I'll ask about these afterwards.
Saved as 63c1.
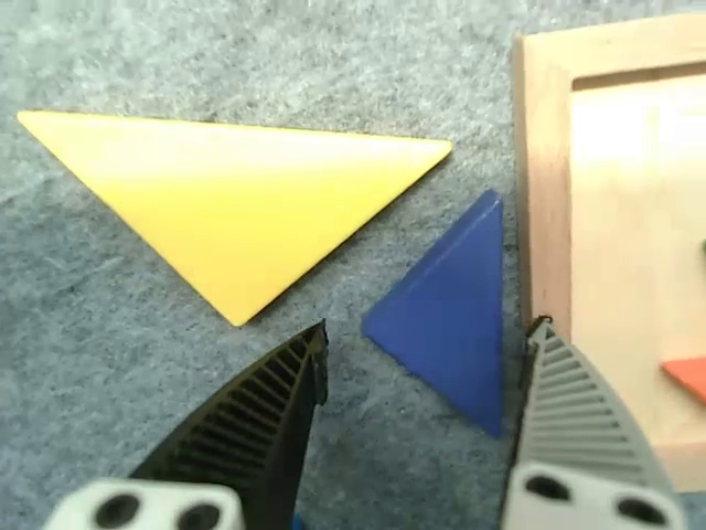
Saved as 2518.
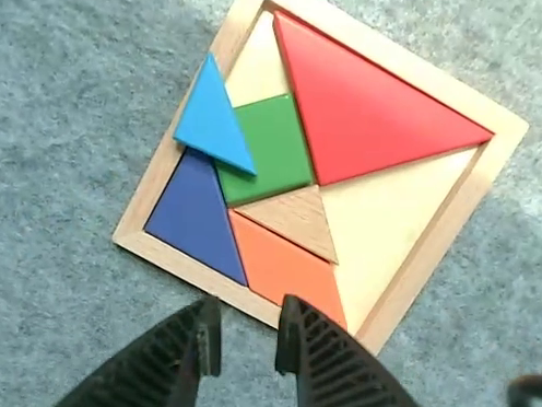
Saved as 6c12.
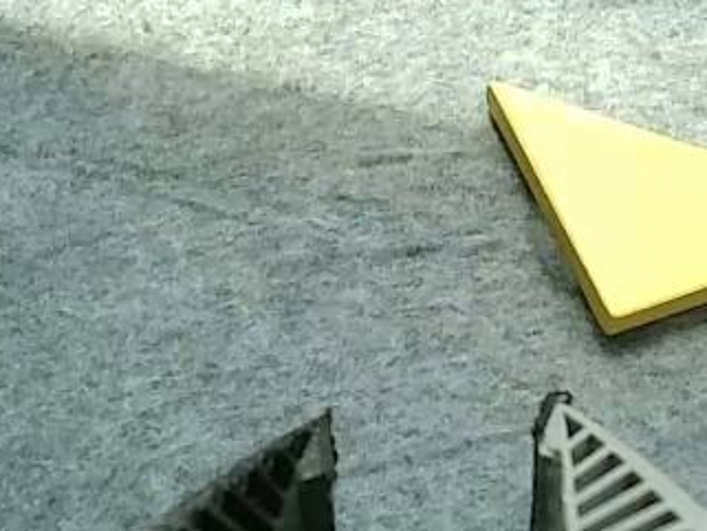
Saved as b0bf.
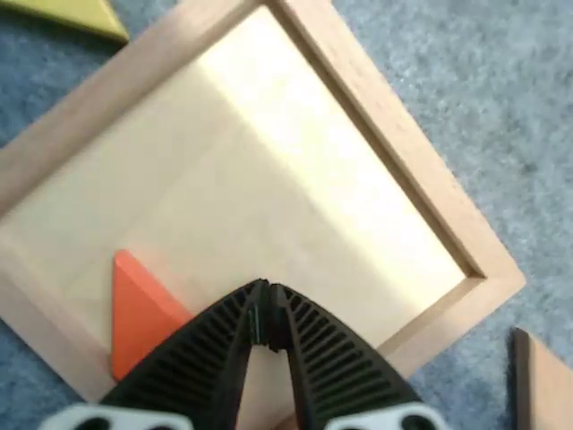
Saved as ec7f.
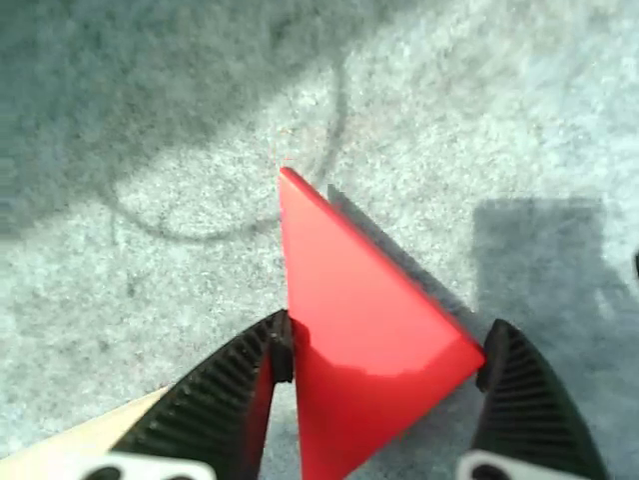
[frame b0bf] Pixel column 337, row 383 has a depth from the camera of 8.3 centimeters.
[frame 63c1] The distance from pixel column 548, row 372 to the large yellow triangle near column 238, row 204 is 7.5 centimeters.
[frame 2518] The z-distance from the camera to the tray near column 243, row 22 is 18.6 centimeters.
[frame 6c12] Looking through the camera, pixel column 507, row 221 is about 22.5 centimeters away.
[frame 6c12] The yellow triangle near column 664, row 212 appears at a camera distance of 21.2 centimeters.
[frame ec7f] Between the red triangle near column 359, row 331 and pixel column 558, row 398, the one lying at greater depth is the red triangle near column 359, row 331.
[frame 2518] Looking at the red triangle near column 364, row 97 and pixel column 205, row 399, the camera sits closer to the red triangle near column 364, row 97.
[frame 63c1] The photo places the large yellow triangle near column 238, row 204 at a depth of 11.3 centimeters.
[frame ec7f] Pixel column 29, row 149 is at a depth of 14.6 centimeters.
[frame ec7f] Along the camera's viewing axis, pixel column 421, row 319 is 11.7 centimeters out.
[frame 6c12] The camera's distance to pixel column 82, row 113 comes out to 25.1 centimeters.
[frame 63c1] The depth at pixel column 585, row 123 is 11.2 centimeters.
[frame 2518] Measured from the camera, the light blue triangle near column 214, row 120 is 18.1 centimeters away.
